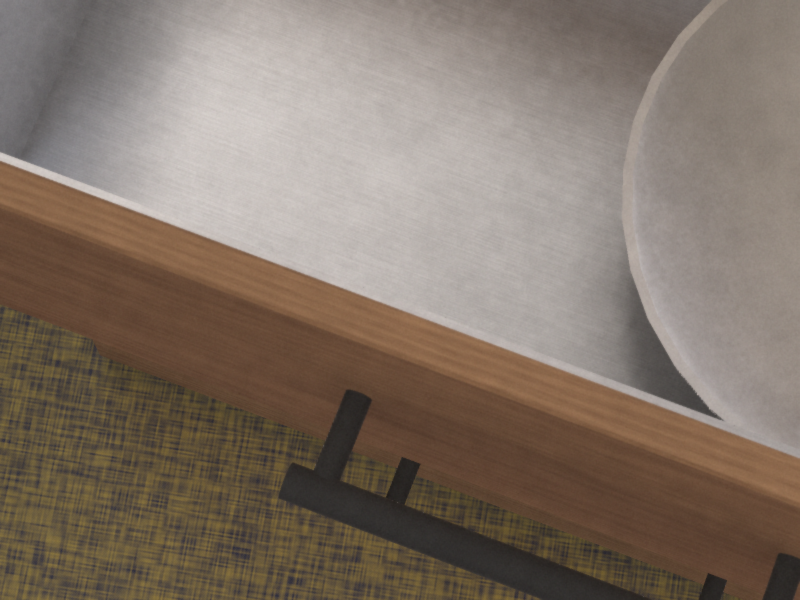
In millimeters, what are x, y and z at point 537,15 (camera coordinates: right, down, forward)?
(44, -92, 737)

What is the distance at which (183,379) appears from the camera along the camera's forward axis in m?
0.96

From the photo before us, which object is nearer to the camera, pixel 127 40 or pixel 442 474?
pixel 127 40

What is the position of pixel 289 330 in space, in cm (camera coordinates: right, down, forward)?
(-2.9, 0.8, 60.2)

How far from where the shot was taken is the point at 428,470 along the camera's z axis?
3.096ft

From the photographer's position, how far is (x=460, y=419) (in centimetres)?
62.3

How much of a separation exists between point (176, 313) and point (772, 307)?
0.19m

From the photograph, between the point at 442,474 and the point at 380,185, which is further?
the point at 442,474

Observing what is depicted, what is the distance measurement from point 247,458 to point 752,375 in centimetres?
33.7

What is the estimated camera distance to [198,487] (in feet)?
3.19

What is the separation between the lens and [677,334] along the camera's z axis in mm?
673

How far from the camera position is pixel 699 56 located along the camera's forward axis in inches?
27.12

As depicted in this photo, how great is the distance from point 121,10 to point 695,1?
0.19 meters

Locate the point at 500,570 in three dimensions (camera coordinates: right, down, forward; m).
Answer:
(0.027, 0.074, 0.623)

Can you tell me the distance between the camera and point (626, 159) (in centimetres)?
66.5

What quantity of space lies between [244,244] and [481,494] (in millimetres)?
354

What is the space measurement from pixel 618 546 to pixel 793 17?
1.004 ft

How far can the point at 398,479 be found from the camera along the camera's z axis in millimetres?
898

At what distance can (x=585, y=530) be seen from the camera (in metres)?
0.94

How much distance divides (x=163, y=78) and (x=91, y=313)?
96 mm

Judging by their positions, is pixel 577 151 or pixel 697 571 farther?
pixel 697 571
